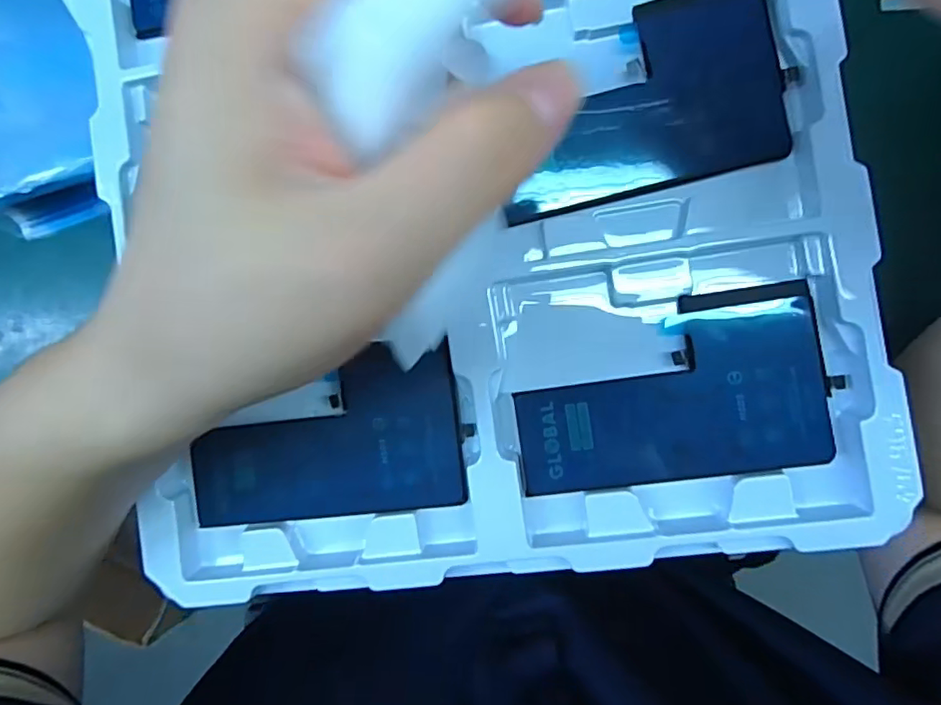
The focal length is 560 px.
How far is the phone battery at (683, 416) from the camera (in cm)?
20.6
